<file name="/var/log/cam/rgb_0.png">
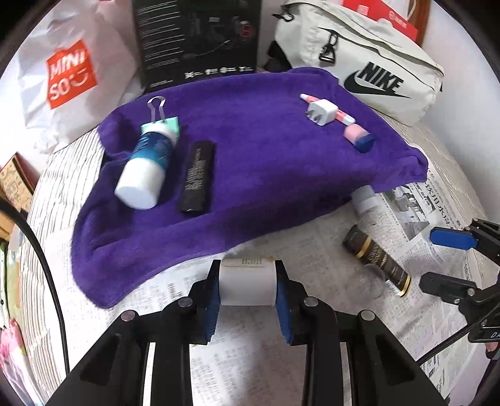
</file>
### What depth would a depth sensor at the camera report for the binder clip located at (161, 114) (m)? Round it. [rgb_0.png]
Close to 0.17 metres.

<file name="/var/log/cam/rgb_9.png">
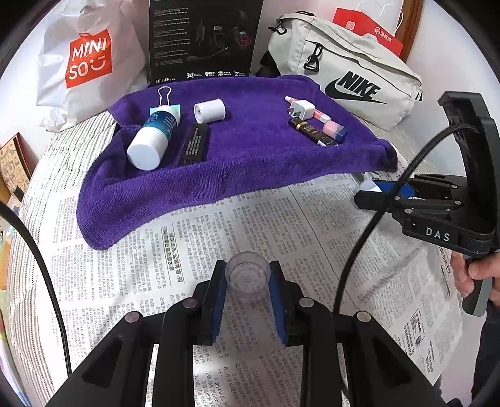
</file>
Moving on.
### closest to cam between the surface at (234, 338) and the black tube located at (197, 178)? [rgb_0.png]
I'd say the surface at (234, 338).

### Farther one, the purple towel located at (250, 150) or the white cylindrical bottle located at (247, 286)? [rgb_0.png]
the purple towel

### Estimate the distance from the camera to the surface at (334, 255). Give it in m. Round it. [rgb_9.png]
I'd say 0.15 metres.

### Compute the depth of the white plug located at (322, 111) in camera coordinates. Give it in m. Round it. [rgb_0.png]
Approximately 0.19 metres.

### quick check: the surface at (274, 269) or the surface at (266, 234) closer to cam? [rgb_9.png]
Looks like the surface at (274, 269).

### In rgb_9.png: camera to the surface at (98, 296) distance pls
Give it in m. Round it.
Somewhere near 0.10 metres.

